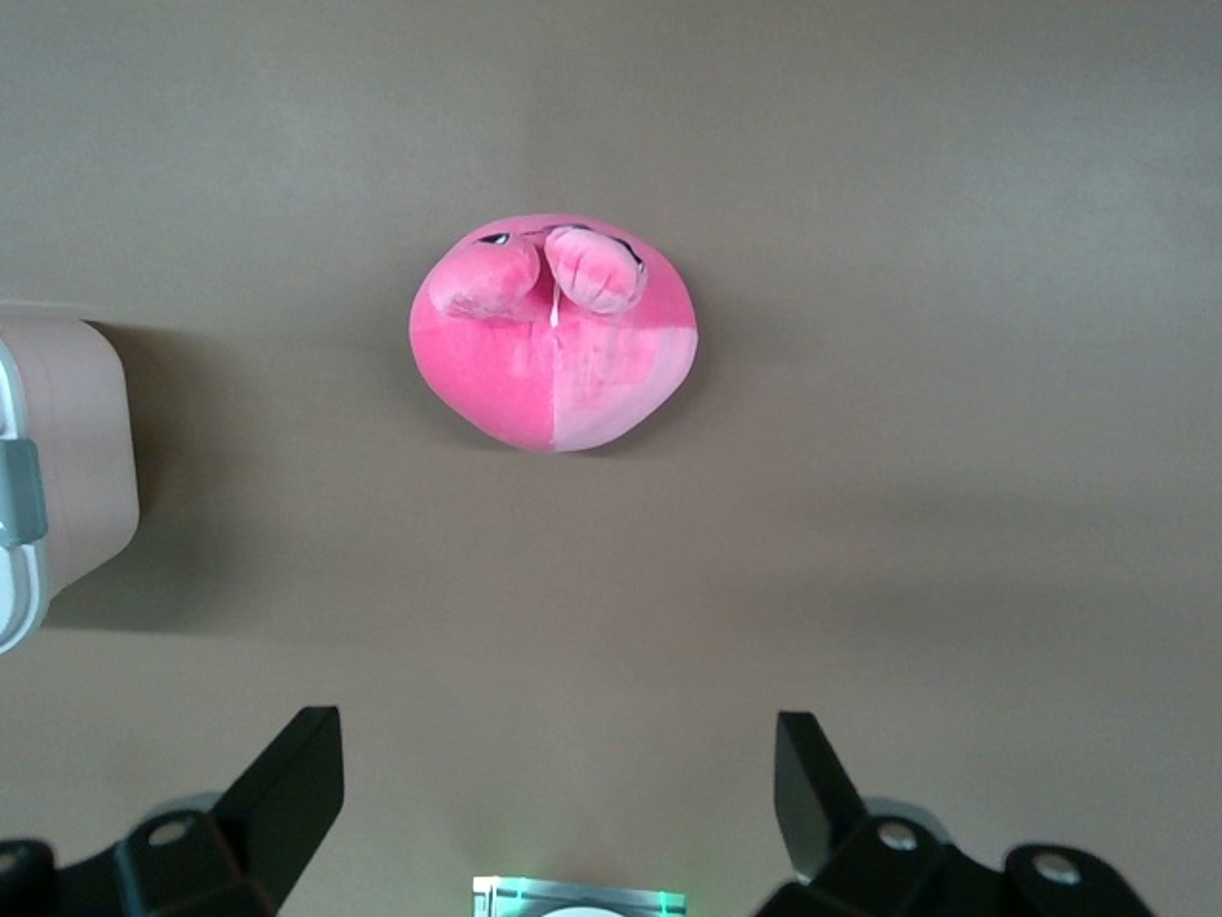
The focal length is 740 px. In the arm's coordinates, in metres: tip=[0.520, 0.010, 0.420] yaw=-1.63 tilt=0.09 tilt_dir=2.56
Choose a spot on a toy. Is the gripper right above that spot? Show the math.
Toy: at (554, 323)
Going straight down, the gripper lands at: (621, 432)
Error right in the picture ≈ -0.032 m
Error up in the picture ≈ 0.086 m
Picture right, in the arm's axes = (cos(yaw), sin(yaw)) = (cos(-1.63), sin(-1.63)) = (-0.059, -0.998)
Picture up, in the arm's axes = (-sin(yaw), cos(yaw)) = (0.998, -0.059)
Move = error right * picture right + error up * picture up = -0.032 * (-0.059, -0.998) + 0.086 * (0.998, -0.059) = (0.088, 0.027) m
Target = tip + move = (0.520, 0.010) + (0.088, 0.027) = (0.608, 0.037) m
Distance to move = sqrt(0.088^2 + 0.027^2) = 0.092 m
Lined up (within 0.02 m)? 0.092 >= 0.02, so no
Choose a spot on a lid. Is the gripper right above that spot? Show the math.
Lid: at (23, 501)
Going straight down, the gripper lands at: (621, 432)
Error right in the picture ≈ -0.354 m
Error up in the picture ≈ -0.015 m
Picture right, in the arm's axes = (cos(yaw), sin(yaw)) = (cos(-1.63), sin(-1.63)) = (-0.059, -0.998)
Picture up, in the arm's axes = (-sin(yaw), cos(yaw)) = (0.998, -0.059)
Move = error right * picture right + error up * picture up = -0.354 * (-0.059, -0.998) + (-0.015) * (0.998, -0.059) = (0.006, 0.354) m
Target = tip + move = (0.520, 0.010) + (0.006, 0.354) = (0.526, 0.364) m
Distance to move = sqrt(0.006^2 + 0.354^2) = 0.354 m
Lined up (within 0.02 m)? 0.354 >= 0.02, so no
